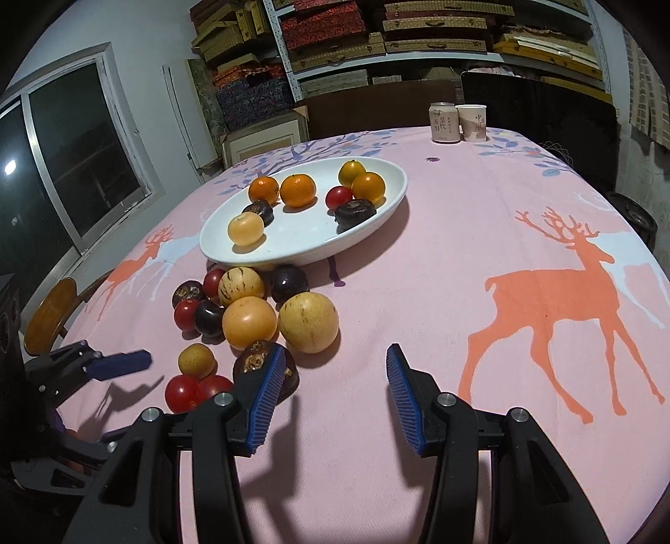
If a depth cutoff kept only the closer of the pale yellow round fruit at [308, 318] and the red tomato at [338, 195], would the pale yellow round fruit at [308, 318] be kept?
yes
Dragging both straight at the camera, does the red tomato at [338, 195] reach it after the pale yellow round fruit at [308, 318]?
yes
